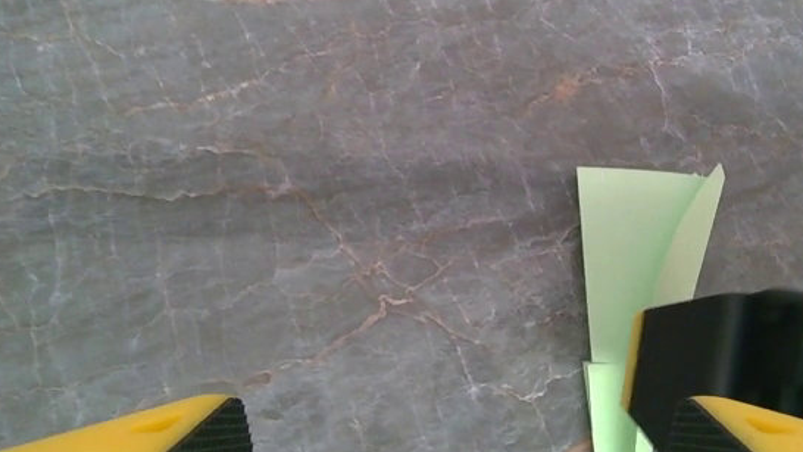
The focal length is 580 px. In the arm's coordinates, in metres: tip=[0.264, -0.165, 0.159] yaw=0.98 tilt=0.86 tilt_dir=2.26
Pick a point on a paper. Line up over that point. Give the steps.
Paper: at (637, 245)
Spot straight below the gripper: (348, 428)
Offset right in the picture ≈ 0.140 m
Offset up in the picture ≈ 0.086 m
Picture right, in the arm's axes = (cos(yaw), sin(yaw)) = (cos(0.98), sin(0.98)) = (0.557, 0.830)
Picture up, in the arm's axes = (-sin(yaw), cos(yaw)) = (-0.830, 0.557)
Move = offset right · picture right + offset up · picture up = 0.140 · (0.557, 0.830) + 0.086 · (-0.830, 0.557) = (0.007, 0.164) m
New position = tip + move = (0.264, -0.165) + (0.007, 0.164) = (0.271, -0.001) m
Length of the move = √(0.007² + 0.164²) = 0.164 m
Lined up before moving (within 0.02 m)? 0.164 ≥ 0.02, so no
